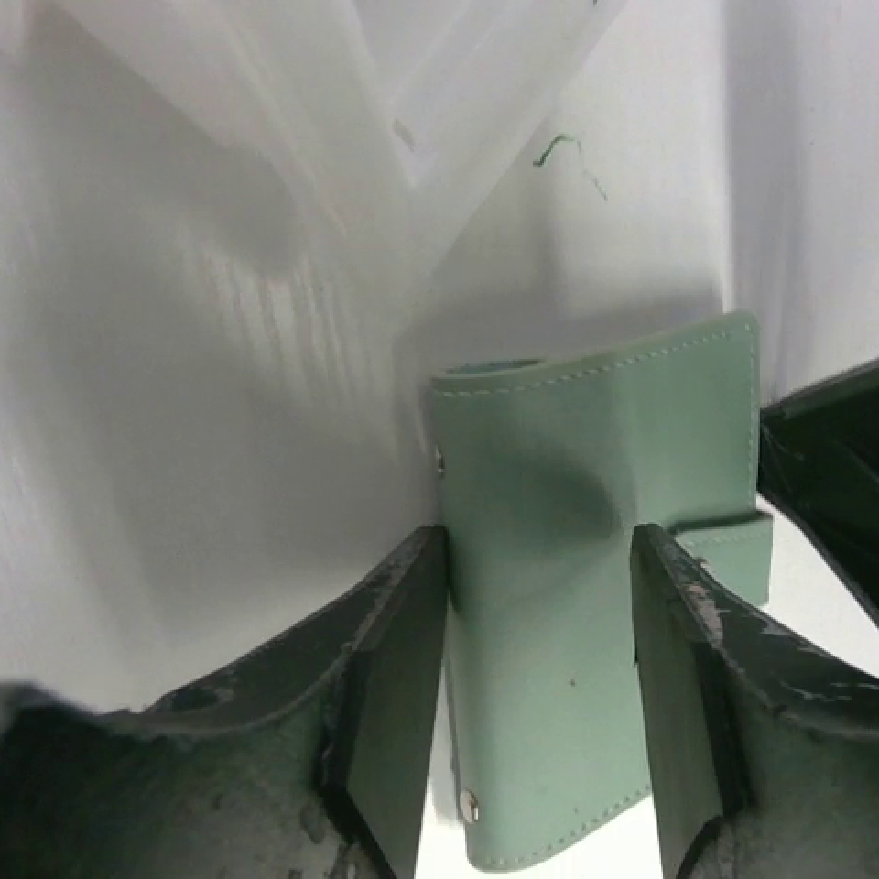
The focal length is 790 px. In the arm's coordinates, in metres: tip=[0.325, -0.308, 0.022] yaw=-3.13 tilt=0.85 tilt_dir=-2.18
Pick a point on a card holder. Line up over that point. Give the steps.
Card holder: at (594, 440)
Going straight down, the gripper lands at: (538, 540)
Error right in the image ≈ 0.007 m
Error up in the image ≈ 0.020 m
Image right, in the arm's axes = (cos(yaw), sin(yaw)) = (cos(-3.13), sin(-3.13)) = (-1.000, -0.012)
Image up, in the arm's axes = (-sin(yaw), cos(yaw)) = (0.012, -1.000)
Move = error right * image right + error up * image up = 0.007 * (-1.000, -0.012) + 0.020 * (0.012, -1.000) = (-0.007, -0.020) m
Goal = tip + move = (0.325, -0.308) + (-0.007, -0.020) = (0.318, -0.328) m
Distance to move = sqrt((-0.007)^2 + (-0.020)^2) = 0.021 m
Lined up to begin with (within 0.02 m)? 0.021 >= 0.02, so no
